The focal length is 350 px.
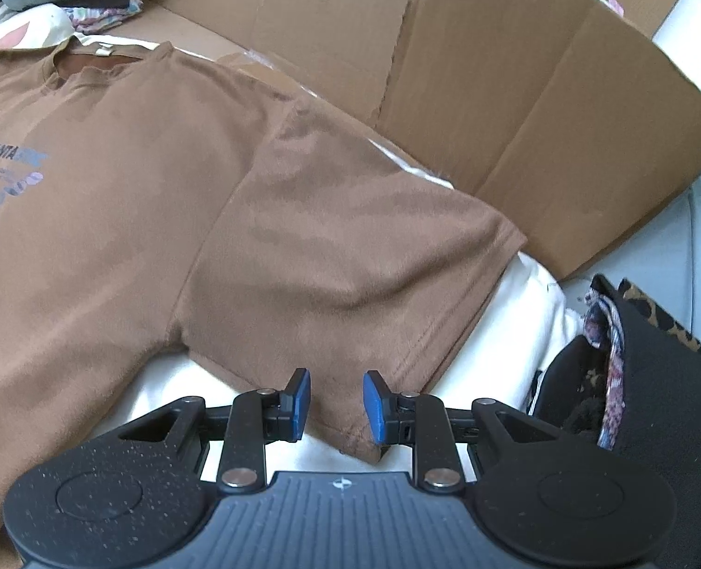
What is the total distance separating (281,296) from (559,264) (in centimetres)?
22.8

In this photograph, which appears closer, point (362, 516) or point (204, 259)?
point (362, 516)

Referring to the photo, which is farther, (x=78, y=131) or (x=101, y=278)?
(x=78, y=131)

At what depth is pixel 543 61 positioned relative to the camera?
0.163m

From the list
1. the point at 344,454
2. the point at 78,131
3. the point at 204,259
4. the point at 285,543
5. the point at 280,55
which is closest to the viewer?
the point at 285,543

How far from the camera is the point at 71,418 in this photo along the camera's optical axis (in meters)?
0.120

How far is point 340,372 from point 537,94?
22.0 cm

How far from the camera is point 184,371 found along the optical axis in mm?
160

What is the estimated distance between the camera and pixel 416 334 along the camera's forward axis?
7.66 inches

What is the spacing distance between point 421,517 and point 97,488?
57 mm

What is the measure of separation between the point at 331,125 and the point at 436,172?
0.350 feet

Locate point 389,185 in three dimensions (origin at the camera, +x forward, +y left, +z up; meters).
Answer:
(0.242, -0.028, 0.071)

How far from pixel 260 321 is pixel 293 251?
0.048 meters

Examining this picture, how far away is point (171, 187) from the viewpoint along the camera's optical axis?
202mm

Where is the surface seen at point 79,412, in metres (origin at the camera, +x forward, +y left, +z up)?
(0.124, 0.134, -0.062)

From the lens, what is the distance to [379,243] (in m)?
0.216

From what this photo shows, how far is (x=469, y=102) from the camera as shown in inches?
9.00

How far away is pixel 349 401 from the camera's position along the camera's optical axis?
170 mm

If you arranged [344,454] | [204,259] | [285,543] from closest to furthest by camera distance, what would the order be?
[285,543] < [344,454] < [204,259]

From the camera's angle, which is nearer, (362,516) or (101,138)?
(362,516)

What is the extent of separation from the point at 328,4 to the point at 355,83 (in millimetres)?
91

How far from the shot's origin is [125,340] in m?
0.148

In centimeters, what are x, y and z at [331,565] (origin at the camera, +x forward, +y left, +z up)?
(3.6, 0.2, -3.8)
